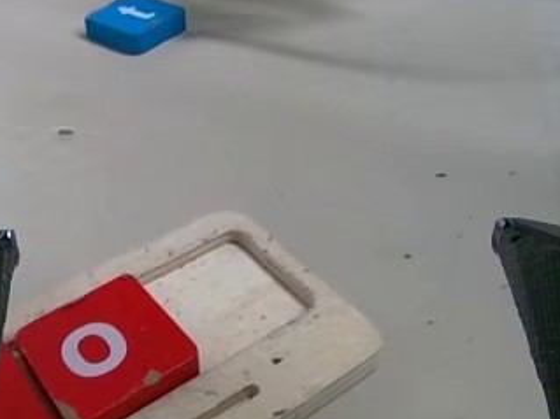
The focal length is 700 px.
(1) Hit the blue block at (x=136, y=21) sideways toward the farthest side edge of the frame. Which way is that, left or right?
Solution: right
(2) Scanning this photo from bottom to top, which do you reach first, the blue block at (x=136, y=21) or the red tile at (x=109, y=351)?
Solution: the red tile
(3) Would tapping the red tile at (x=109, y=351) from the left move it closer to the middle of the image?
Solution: yes
